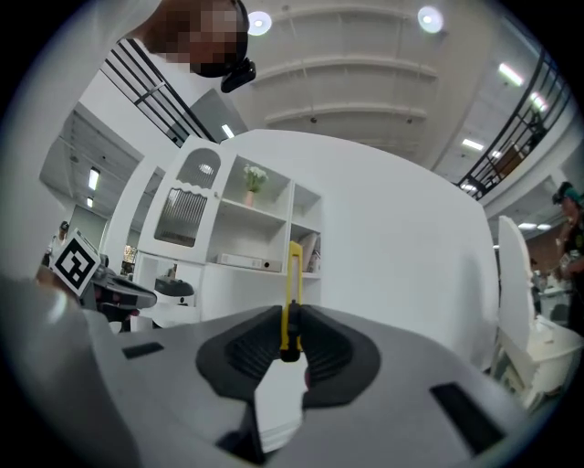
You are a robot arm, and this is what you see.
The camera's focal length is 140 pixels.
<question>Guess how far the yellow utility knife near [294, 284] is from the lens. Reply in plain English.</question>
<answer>Along the camera's viewing axis, the yellow utility knife near [294, 284] is 11.9 cm out.</answer>
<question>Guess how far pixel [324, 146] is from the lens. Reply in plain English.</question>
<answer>Along the camera's viewing axis, pixel [324, 146] is 151.1 cm out.</answer>
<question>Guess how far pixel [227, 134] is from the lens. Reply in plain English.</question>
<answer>Along the camera's viewing axis, pixel [227, 134] is 363.2 cm out.</answer>
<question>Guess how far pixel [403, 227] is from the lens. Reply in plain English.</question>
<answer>Along the camera's viewing axis, pixel [403, 227] is 93.5 cm out.</answer>
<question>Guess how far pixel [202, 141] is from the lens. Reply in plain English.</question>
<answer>Along the camera's viewing axis, pixel [202, 141] is 59.9 cm out.</answer>
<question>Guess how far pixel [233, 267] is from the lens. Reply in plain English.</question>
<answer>Along the camera's viewing axis, pixel [233, 267] is 60.3 cm out.</answer>
